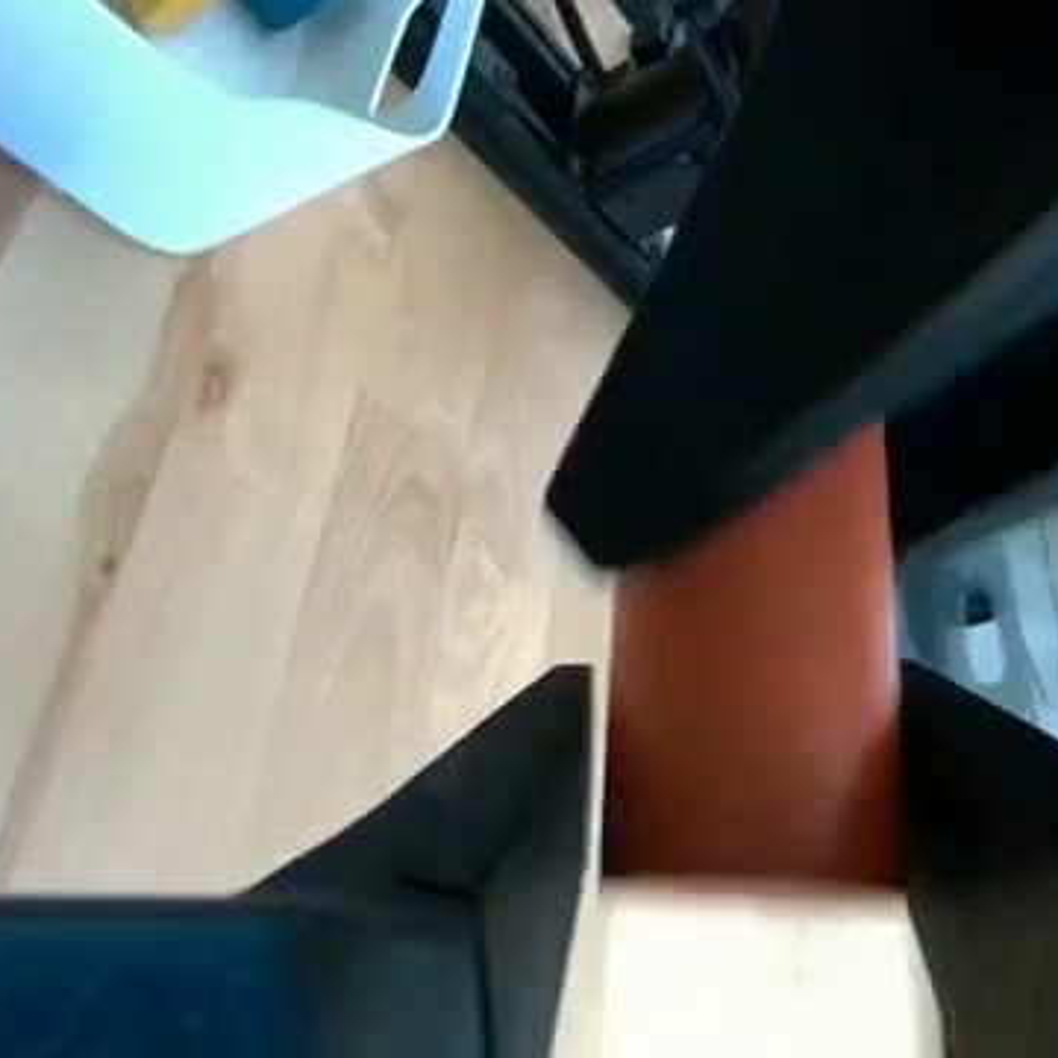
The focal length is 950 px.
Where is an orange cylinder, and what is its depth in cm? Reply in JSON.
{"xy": [753, 733], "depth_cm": 8.3}
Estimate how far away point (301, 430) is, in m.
0.258
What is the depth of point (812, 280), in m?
0.082
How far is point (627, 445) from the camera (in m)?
0.090
